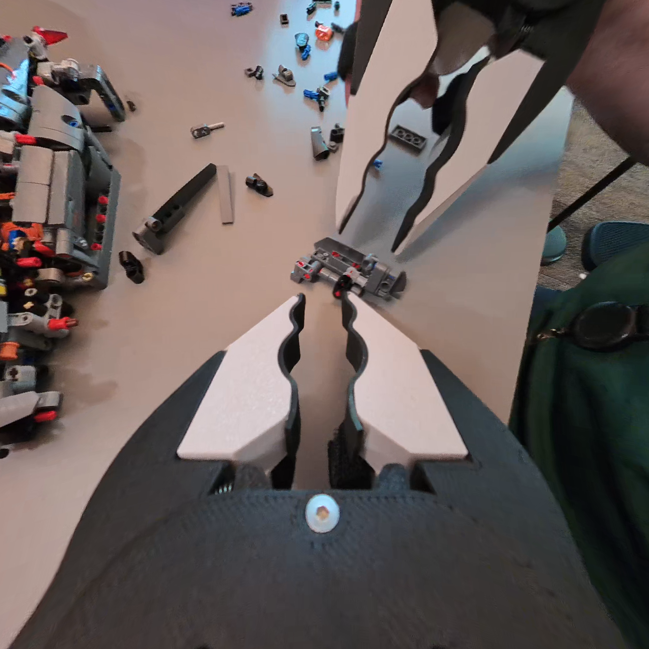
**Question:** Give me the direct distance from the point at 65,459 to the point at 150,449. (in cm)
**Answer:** 13.8 cm

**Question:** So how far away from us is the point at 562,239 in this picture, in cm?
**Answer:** 109.5 cm

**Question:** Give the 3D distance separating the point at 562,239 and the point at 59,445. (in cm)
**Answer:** 150.9 cm

